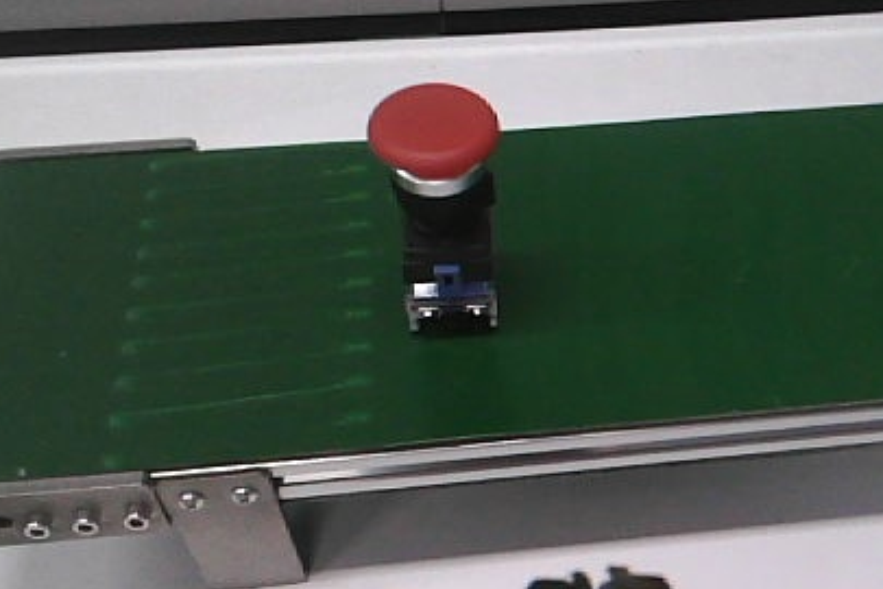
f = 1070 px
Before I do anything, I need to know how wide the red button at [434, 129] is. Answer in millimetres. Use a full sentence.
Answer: The red button at [434, 129] has a width of 37 millimetres.
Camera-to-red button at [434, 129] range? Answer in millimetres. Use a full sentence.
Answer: Measured from the camera, the red button at [434, 129] is 308 millimetres away.
